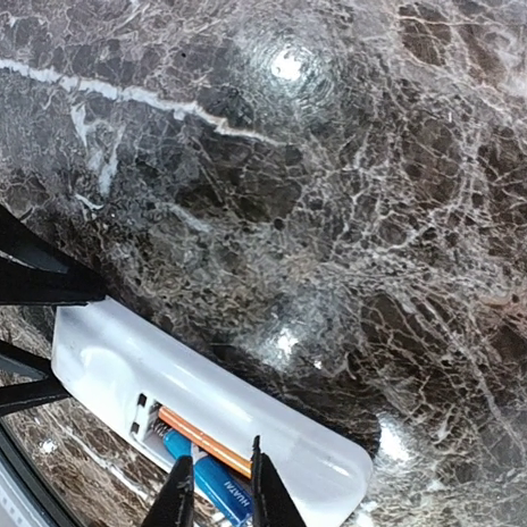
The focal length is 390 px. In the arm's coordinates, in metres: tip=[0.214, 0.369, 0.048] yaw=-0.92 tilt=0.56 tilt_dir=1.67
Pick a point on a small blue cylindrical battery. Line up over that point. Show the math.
Small blue cylindrical battery: pixel (220, 487)
Going straight down, the gripper lands at: (251, 437)
Offset right in the picture: about 0.008 m, after correcting for the viewing angle (in raw pixels, the point is left of the landing spot)
Offset up in the picture: about 0.009 m, after correcting for the viewing angle (in raw pixels, the point is below the landing spot)
Picture right, in the arm's axes = (cos(yaw), sin(yaw)) = (cos(-0.92), sin(-0.92)) = (0.606, -0.796)
Picture up, in the arm's axes = (-sin(yaw), cos(yaw)) = (0.796, 0.606)
Move = offset right * picture right + offset up * picture up = 0.008 * (0.606, -0.796) + 0.009 * (0.796, 0.606) = (0.012, -0.001) m
Target = tip + move = (0.214, 0.369) + (0.012, -0.001) = (0.226, 0.368) m
Distance to move = sqrt(0.012^2 + (-0.001)^2) = 0.012 m
Lined up already (within 0.02 m)? 0.012 < 0.02, so yes
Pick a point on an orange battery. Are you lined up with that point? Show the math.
Orange battery: pixel (167, 415)
Going straight down, the gripper lands at: (251, 437)
Offset right in the picture: about -0.030 m
Offset up in the picture: about 0.000 m
Picture right, in the arm's axes = (cos(yaw), sin(yaw)) = (cos(-0.92), sin(-0.92)) = (0.606, -0.796)
Picture up, in the arm's axes = (-sin(yaw), cos(yaw)) = (0.796, 0.606)
Move = offset right * picture right + offset up * picture up = -0.030 * (0.606, -0.796) + 0.000 * (0.796, 0.606) = (-0.018, 0.024) m
Target = tip + move = (0.214, 0.369) + (-0.018, 0.024) = (0.196, 0.393) m
Distance to move = sqrt((-0.018)^2 + 0.024^2) = 0.030 m
Lined up (within 0.02 m)? 0.030 >= 0.02, so no
